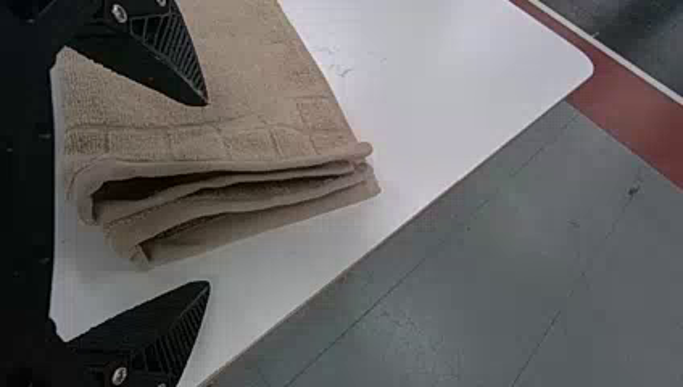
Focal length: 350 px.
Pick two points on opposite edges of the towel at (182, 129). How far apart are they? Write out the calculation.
Physical span ≈ 18.8 cm
Endpoints: (64, 168), (325, 83)
Apparent span = √((325 - 64)² + (168 - 83)²) = 274 px
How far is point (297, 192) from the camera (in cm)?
22.5
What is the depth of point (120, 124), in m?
0.218
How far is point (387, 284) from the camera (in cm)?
113.2
